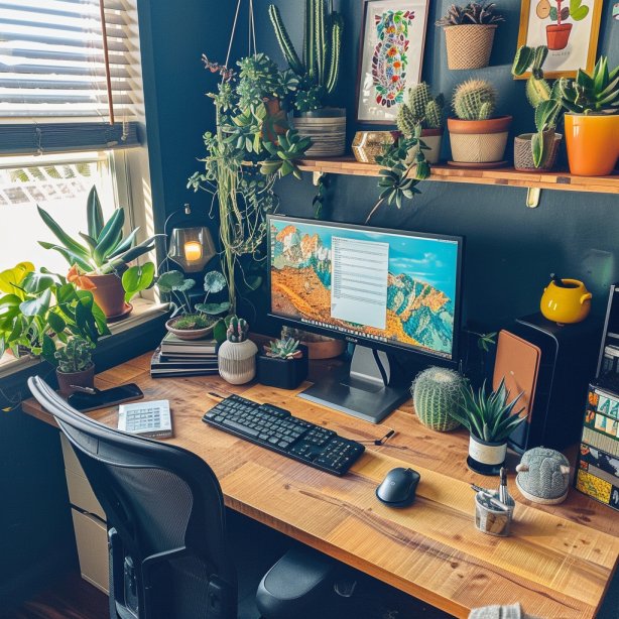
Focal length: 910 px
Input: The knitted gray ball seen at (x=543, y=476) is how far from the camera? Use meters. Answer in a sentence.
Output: It's roughly 2.03 meters from the lens.
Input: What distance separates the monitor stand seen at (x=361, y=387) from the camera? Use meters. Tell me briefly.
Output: 2.52 meters, roughly.
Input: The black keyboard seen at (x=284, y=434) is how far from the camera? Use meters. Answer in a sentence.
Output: The black keyboard seen at (x=284, y=434) sits about 2.26 meters away.
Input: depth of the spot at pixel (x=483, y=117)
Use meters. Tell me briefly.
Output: Somewhere near 2.21 meters.
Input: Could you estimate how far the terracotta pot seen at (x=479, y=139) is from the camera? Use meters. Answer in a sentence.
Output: It's roughly 2.21 meters from the lens.
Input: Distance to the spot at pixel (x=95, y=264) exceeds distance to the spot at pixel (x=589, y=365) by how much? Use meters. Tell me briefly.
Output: Looks like 0.42 meters.
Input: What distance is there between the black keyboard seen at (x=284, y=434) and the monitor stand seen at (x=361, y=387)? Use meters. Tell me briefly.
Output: Just about 0.35 meters.
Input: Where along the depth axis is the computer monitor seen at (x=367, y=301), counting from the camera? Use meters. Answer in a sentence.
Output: I'd estimate 2.44 meters.
